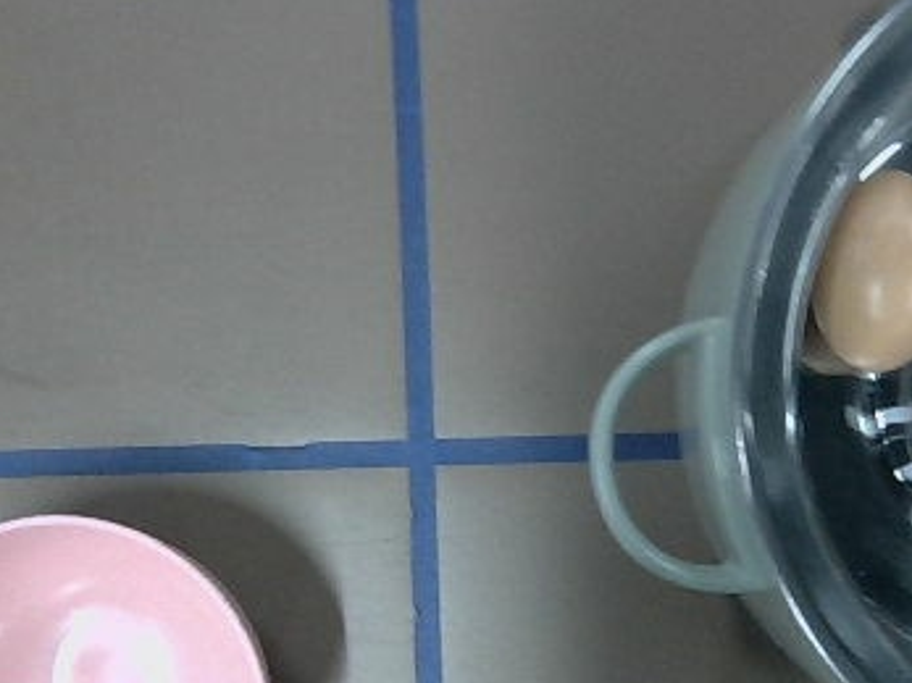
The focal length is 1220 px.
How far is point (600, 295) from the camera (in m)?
0.436
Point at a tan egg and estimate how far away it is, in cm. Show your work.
Location: (884, 285)
Edges: (870, 371), (900, 171)
Size in pixels = sqrt((900 - 870)^2 + (371 - 171)^2) = 202 px
Physical size ≈ 6.0 cm
Distance from the camera = focal length * physical size / size in pixels = 1220 * 6.0 / 202 = 36.2 cm
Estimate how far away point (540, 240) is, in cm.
43.5
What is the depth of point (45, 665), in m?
0.440
